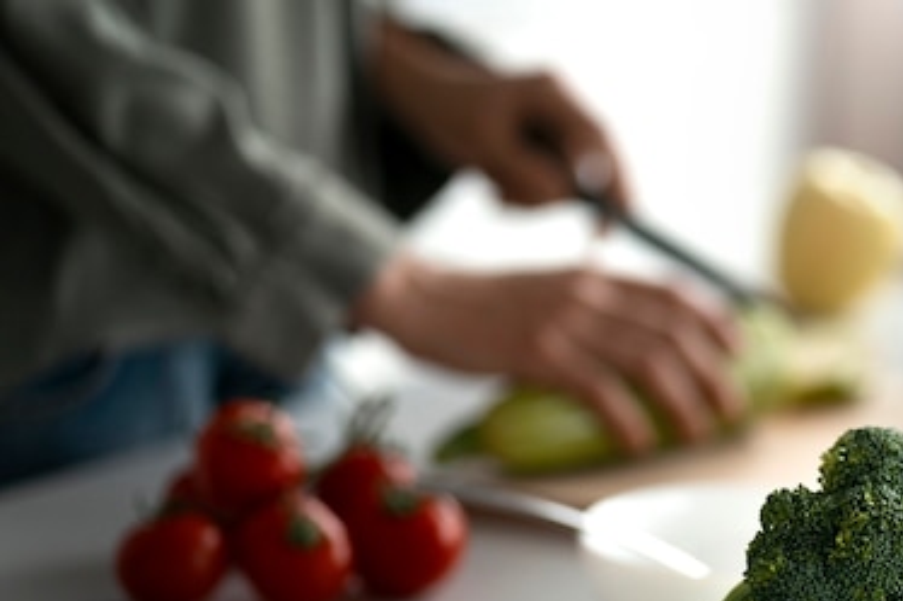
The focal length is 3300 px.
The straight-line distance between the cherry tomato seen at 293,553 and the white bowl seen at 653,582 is 16 centimeters.
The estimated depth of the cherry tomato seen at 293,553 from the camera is 132 centimeters.
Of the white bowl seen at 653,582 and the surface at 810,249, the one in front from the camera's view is the white bowl seen at 653,582.
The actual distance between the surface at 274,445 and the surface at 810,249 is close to 48 centimeters.
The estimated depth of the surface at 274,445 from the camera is 135 centimeters.
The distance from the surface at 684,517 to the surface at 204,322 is 30 centimeters.
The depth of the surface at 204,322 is 148 centimeters.
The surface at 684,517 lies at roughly 131 centimeters from the camera.
